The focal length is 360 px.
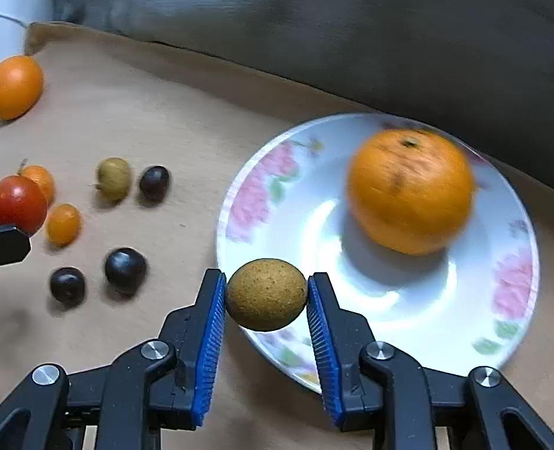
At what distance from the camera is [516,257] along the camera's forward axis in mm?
171

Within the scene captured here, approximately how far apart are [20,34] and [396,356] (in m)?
0.54

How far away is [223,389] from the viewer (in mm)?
170

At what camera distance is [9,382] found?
0.17 meters

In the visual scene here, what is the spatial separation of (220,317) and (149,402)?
0.04 metres

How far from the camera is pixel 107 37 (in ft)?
1.11

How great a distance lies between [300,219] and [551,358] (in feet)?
0.59

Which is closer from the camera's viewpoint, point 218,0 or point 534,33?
point 534,33

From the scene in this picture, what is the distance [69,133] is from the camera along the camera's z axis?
0.918 ft

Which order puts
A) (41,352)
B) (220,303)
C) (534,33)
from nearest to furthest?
(220,303) < (534,33) < (41,352)

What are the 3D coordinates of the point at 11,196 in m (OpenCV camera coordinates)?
(-0.118, -0.010, 0.129)

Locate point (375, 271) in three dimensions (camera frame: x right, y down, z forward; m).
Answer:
(0.055, 0.027, 0.197)

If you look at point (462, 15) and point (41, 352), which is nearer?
point (462, 15)

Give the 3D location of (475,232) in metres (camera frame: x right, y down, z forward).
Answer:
(0.118, 0.007, 0.193)

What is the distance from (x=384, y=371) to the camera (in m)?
0.07

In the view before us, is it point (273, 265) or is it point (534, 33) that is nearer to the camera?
point (273, 265)

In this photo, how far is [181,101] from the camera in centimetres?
28.6

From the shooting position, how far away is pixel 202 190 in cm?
23.7

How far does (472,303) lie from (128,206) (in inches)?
8.81

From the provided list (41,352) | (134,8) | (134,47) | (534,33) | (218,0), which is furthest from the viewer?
(134,47)

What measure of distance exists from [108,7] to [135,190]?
25.7cm

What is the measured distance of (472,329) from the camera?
0.526 ft

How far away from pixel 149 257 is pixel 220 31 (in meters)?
0.18
